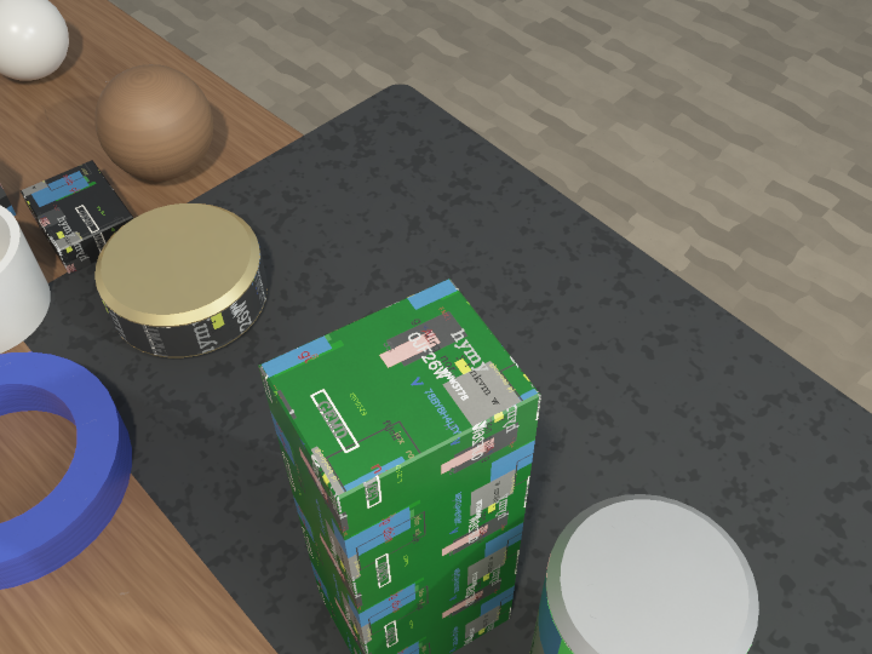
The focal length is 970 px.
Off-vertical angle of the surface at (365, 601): 0°
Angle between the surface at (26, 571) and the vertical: 0°
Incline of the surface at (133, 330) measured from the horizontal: 90°
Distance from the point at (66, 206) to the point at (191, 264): 10.2 centimeters
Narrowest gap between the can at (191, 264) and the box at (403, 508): 14.5 centimeters
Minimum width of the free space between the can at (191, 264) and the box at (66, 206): 1.3 centimeters
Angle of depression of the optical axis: 53°
